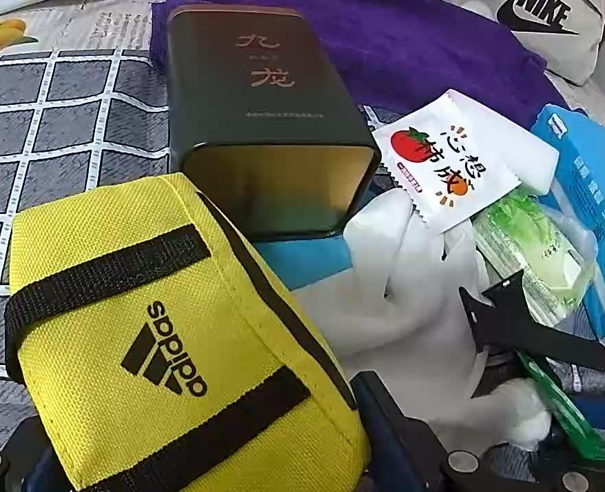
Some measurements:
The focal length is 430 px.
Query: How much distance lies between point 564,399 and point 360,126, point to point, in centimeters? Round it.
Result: 15
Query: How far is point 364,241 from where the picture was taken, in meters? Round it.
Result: 0.19
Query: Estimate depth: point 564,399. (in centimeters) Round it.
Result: 16
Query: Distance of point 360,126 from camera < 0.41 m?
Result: yes
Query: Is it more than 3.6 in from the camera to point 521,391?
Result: yes
